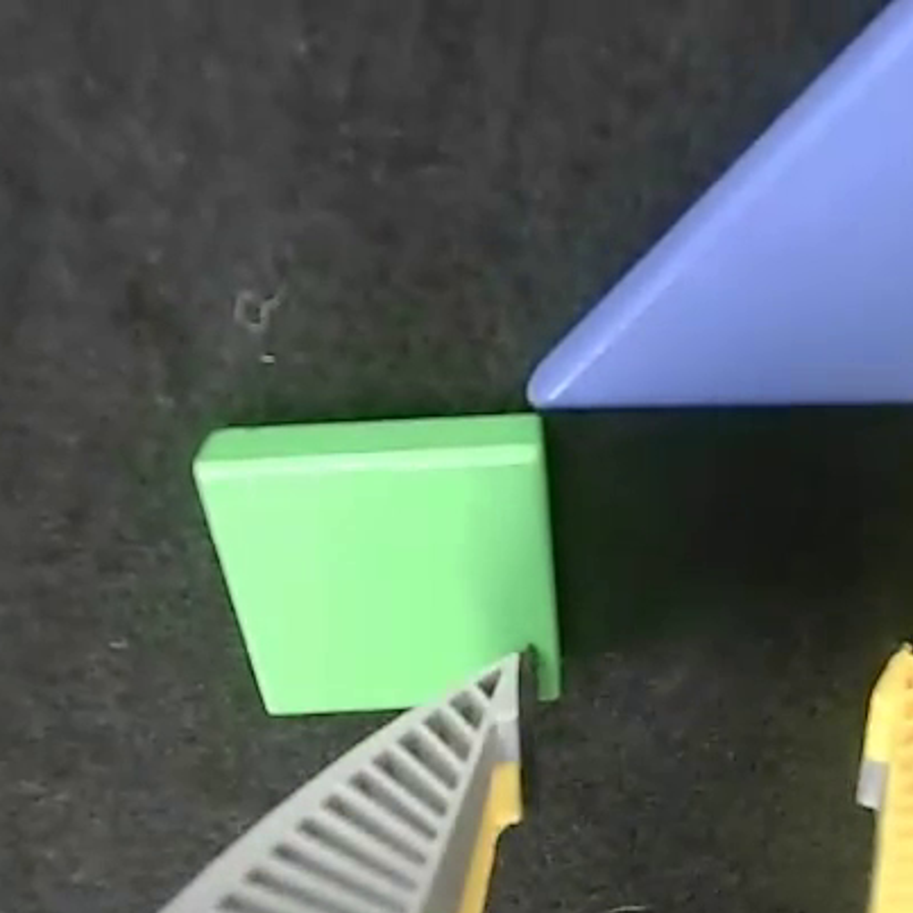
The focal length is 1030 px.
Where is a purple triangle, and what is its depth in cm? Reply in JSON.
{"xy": [857, 229], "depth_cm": 9.1}
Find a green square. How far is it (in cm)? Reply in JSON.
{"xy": [379, 558], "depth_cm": 11.0}
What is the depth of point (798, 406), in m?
0.108
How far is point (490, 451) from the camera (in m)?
0.103
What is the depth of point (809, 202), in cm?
9.0
